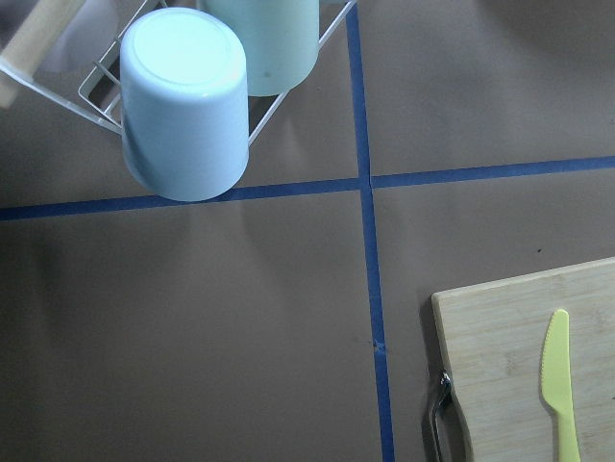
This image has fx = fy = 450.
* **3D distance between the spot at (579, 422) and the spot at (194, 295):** 12.6 inches
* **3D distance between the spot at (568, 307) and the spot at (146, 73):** 13.4 inches
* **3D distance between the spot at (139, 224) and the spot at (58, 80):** 5.2 inches
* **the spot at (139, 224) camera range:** 14.0 inches
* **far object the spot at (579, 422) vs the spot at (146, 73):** the spot at (579, 422)
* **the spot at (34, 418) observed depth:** 13.9 inches
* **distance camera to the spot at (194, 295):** 14.0 inches
